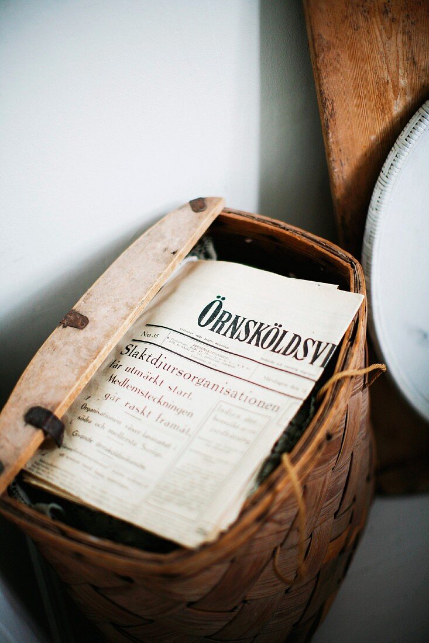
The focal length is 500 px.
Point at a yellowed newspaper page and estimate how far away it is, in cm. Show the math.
Position in the image: (196, 397)
Edge pixels: (93, 505), (307, 284)
Apparent span = sqrt((307 - 93)^2 + (505 - 284)^2) = 308 px
Actual span ≈ 25.0 cm
Distance from the camera = focal length * actual span / apparent span = 500 * 25.0 / 308 = 40.6 cm
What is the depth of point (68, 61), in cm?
43.0
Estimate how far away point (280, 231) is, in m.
0.510
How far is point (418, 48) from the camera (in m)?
0.485
